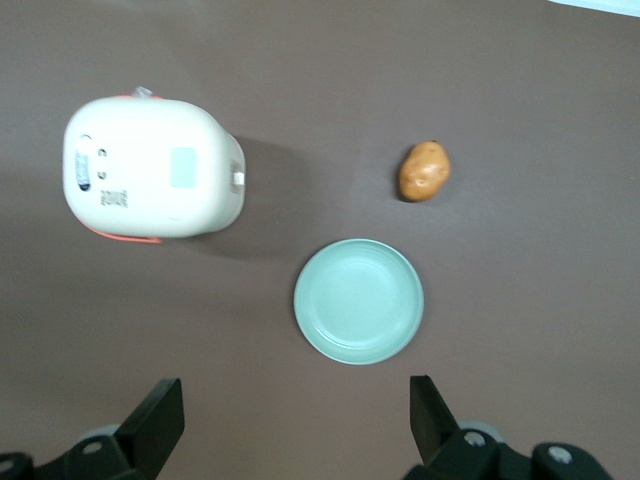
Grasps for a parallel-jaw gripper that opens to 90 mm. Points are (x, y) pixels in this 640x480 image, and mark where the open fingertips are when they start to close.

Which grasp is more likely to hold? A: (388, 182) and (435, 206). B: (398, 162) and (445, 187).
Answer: B

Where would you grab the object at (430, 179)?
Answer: [[399, 158], [446, 188]]

